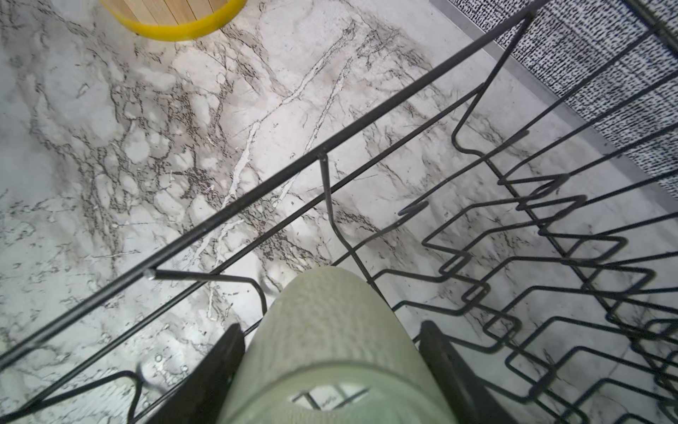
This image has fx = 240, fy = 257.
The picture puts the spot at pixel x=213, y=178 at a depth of 22.0 centimetres.
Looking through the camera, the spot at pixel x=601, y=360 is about 20.3 centimetres away.
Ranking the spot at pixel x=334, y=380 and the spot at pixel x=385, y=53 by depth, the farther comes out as the spot at pixel x=385, y=53.
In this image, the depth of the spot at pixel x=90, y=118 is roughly 22.6 centimetres.
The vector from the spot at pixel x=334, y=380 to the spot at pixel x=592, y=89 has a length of 37.5 centimetres.
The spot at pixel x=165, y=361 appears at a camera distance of 18.9 centimetres.
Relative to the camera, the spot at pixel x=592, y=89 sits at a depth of 25.4 centimetres.
